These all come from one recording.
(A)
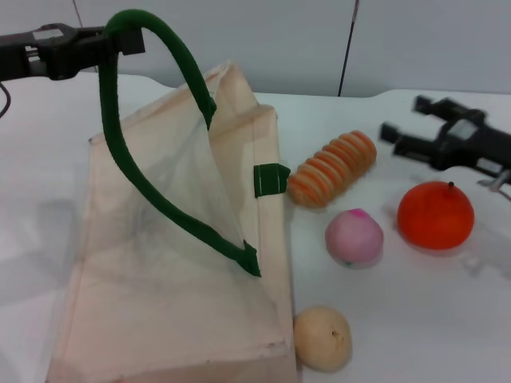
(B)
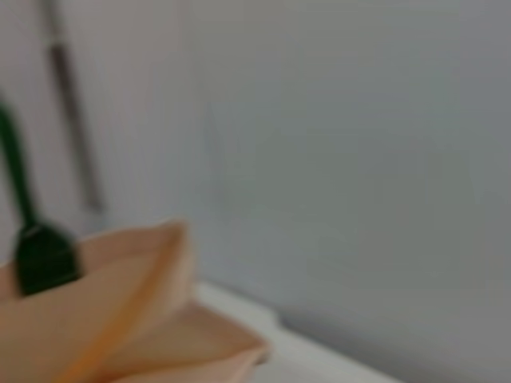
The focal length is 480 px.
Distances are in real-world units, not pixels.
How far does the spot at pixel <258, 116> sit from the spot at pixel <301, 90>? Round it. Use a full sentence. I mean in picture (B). The Euclidean distance from the spot at pixel <301, 90> to the spot at pixel <258, 116> measures 7 cm.
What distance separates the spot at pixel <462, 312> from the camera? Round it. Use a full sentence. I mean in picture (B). The range from the camera to the spot at pixel <462, 312> is 40 cm.
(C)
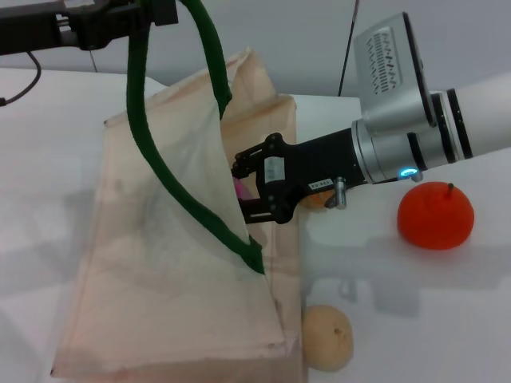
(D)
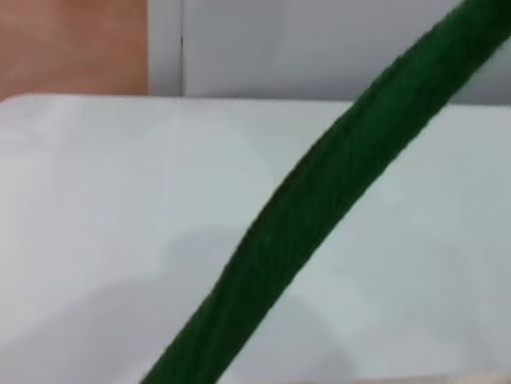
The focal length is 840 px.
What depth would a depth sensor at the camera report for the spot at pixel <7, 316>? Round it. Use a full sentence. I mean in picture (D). The distance between the lens and the spot at pixel <7, 316> is 42 cm.
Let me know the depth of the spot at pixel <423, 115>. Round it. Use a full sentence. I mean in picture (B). The z-distance from the camera to the spot at pixel <423, 115> is 37 cm.
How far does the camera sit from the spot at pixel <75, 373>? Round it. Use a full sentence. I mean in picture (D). Seen from the camera, the spot at pixel <75, 373> lies at a depth of 39 cm.
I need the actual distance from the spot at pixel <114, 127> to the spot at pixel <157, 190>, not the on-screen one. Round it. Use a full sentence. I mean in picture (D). Going straight from the spot at pixel <114, 127> to the spot at pixel <157, 190> covers 10 cm.
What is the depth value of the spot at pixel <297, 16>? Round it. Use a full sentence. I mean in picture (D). Seen from the camera, the spot at pixel <297, 16> lies at a depth of 65 cm.
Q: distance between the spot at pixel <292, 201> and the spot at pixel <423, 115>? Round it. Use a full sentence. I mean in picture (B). The Euclidean distance from the spot at pixel <292, 201> to the spot at pixel <423, 115> measures 17 cm.
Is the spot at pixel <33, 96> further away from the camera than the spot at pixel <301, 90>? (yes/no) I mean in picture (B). yes
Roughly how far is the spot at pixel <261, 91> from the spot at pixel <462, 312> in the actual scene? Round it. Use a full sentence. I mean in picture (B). Measured point to point, the spot at pixel <261, 91> and the spot at pixel <462, 312> are 27 cm apart.
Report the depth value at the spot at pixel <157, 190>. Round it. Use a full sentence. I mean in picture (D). The depth at the spot at pixel <157, 190> is 53 cm.
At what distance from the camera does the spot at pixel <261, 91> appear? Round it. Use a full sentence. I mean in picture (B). The distance between the camera and the spot at pixel <261, 91> comes out to 49 cm.
